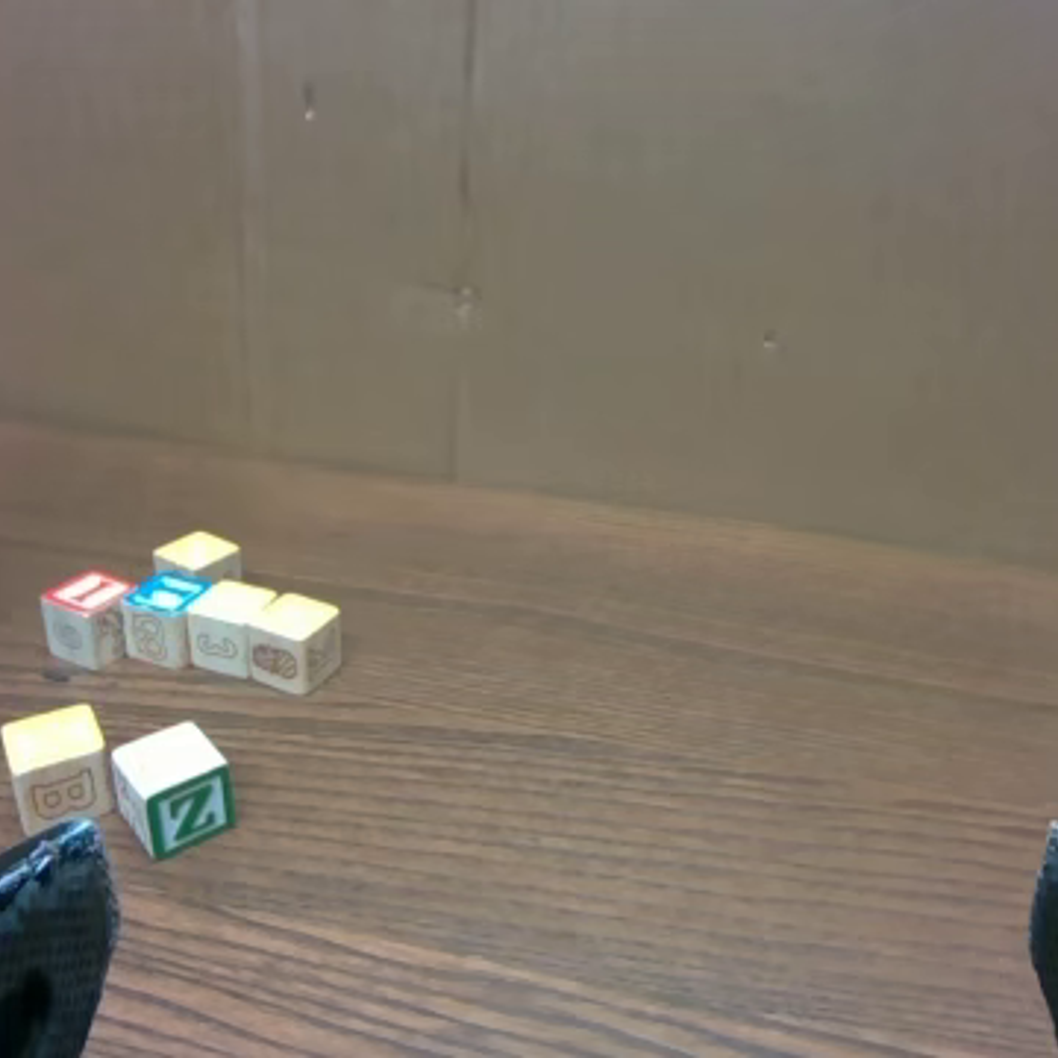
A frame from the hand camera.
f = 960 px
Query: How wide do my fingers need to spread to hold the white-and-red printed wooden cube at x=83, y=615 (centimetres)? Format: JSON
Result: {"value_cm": 3.3}
